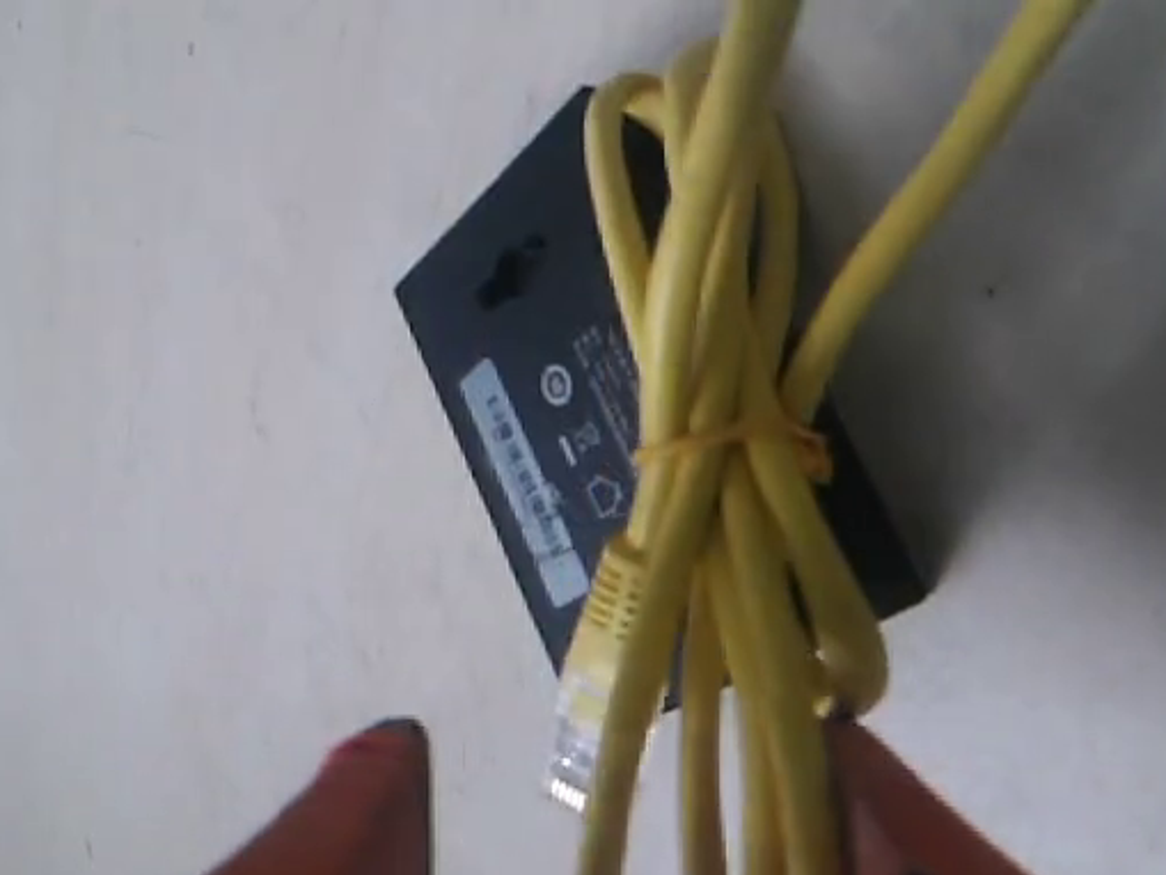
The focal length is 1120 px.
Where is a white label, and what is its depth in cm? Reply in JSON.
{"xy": [530, 493], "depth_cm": 17.1}
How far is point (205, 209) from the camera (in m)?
0.265
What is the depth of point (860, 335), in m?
0.155
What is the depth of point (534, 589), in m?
0.175
